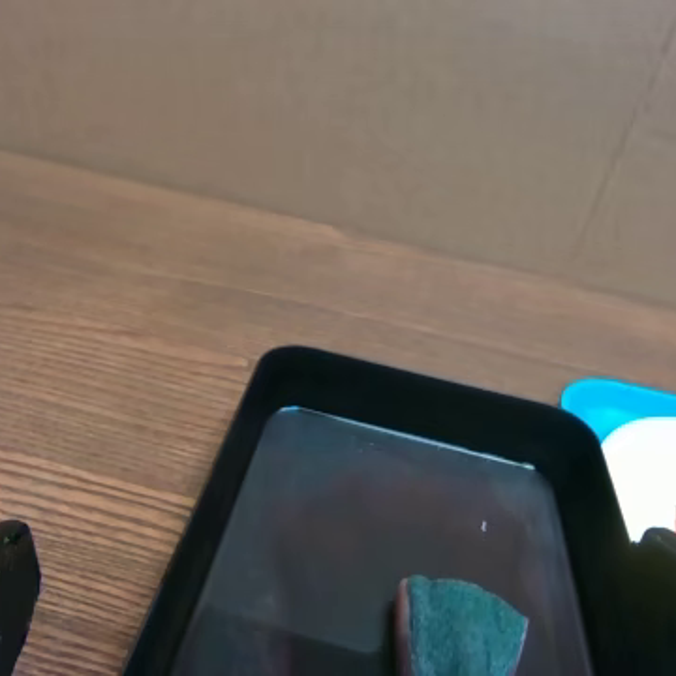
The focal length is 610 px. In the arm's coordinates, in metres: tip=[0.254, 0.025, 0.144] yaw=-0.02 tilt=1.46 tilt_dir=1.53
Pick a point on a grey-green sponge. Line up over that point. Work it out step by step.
Grey-green sponge: at (462, 622)
Going straight down, the gripper lands: below the image
Error right in the image ~ 0.077 m
Error up in the image ~ 0.076 m
Image right, in the arm's axes = (cos(yaw), sin(yaw)) = (cos(-0.02), sin(-0.02)) = (1.000, -0.020)
Image up, in the arm's axes = (-sin(yaw), cos(yaw)) = (0.020, 1.000)
Move = error right * image right + error up * image up = 0.077 * (1.000, -0.020) + 0.076 * (0.020, 1.000) = (0.079, 0.074) m
Target = tip + move = (0.254, 0.025) + (0.079, 0.074) = (0.333, 0.099) m
Length of the move = sqrt(0.079**2 + 0.074**2) = 0.108 m
Lined up to begin with (within 0.02 m)? 0.108 >= 0.02, so no
